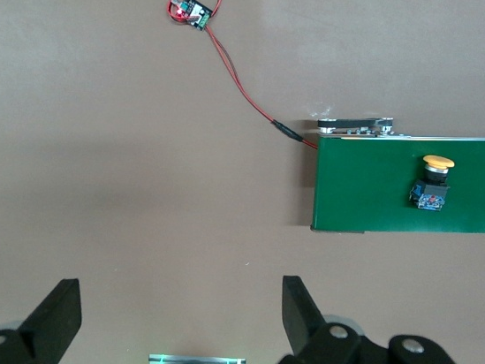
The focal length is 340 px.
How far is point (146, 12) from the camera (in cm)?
54.9
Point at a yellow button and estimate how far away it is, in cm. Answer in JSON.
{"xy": [441, 163], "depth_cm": 49.5}
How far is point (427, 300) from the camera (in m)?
0.632
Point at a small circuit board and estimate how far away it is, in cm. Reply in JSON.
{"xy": [197, 12], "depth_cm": 53.4}
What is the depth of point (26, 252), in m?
0.651
